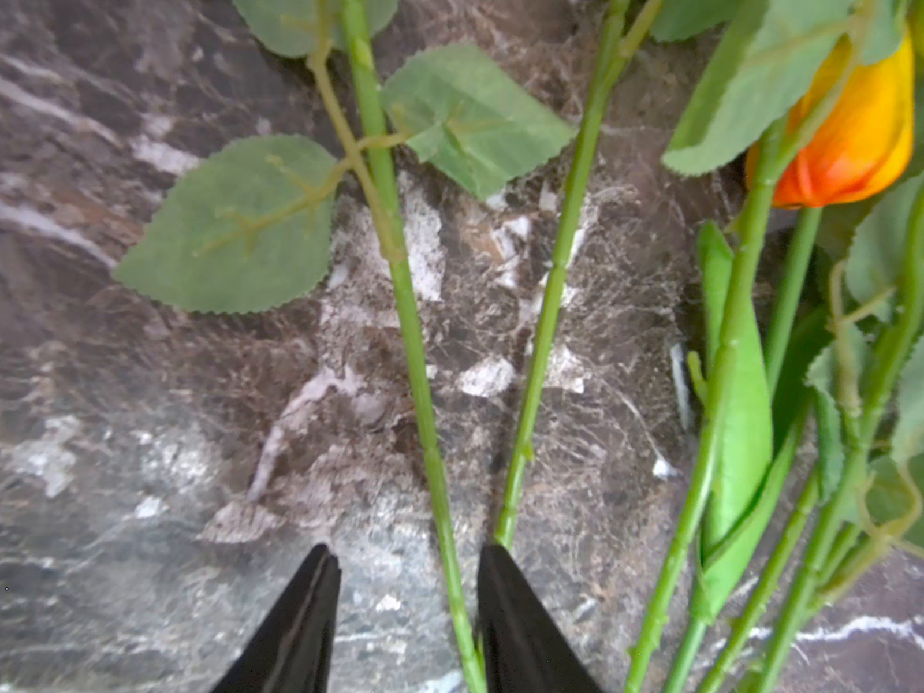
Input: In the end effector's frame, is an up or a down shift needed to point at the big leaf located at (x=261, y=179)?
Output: up
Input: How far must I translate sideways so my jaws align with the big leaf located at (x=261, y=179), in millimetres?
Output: left 32 millimetres
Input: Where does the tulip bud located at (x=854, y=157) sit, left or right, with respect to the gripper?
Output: right
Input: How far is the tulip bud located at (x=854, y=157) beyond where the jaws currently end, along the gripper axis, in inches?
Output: 1.8 inches
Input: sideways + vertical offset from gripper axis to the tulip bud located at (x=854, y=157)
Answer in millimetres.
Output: right 112 millimetres, then up 84 millimetres
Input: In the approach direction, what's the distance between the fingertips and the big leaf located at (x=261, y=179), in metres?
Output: 0.029 metres
